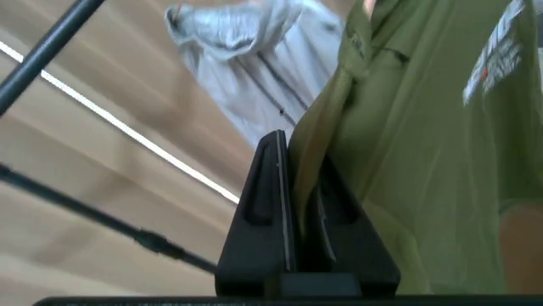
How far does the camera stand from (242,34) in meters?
0.409

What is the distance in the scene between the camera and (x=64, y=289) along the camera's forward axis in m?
0.681

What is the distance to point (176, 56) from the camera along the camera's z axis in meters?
0.598

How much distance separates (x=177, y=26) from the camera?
0.455 metres

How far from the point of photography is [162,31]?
0.562 m

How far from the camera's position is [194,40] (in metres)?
0.460

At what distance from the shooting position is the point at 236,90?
1.698 feet
